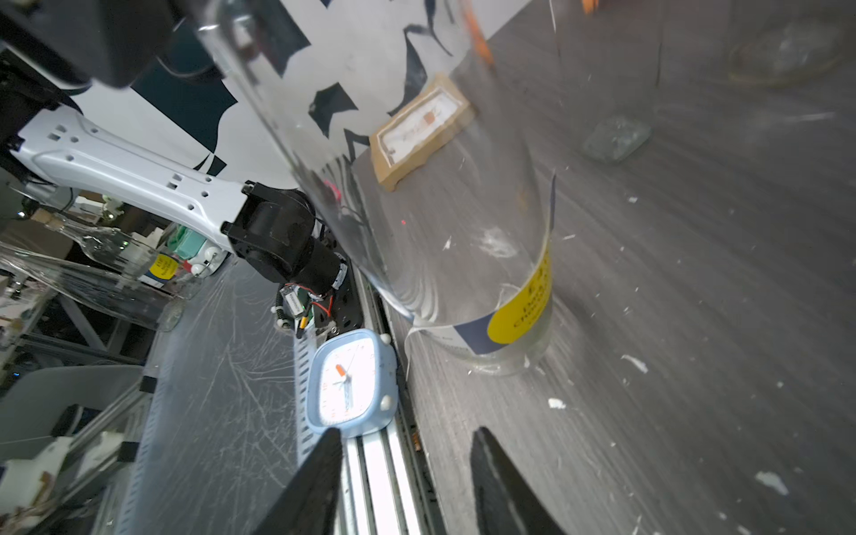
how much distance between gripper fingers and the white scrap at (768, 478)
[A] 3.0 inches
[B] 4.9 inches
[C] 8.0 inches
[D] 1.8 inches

[C] 8.0 inches

